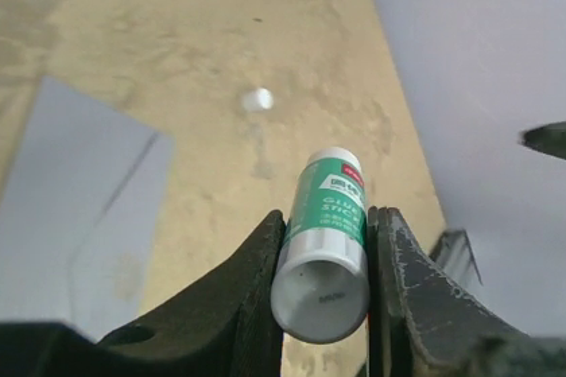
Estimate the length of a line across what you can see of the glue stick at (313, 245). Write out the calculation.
True size: about 1.7 cm
Opposite edges: (282, 245), (363, 245)
Apparent size = 363 - 282 = 81 px
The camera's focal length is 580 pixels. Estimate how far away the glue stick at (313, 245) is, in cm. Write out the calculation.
Depth = focal length * true size / apparent size = 580 * 1.7 / 81 = 12.2 cm
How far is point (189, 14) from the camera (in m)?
0.498
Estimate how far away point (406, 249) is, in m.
0.113
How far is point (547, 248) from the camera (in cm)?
88.3
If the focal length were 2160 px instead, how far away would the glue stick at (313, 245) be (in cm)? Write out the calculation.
Depth = focal length * true size / apparent size = 2160 * 1.7 / 81 = 45.3 cm
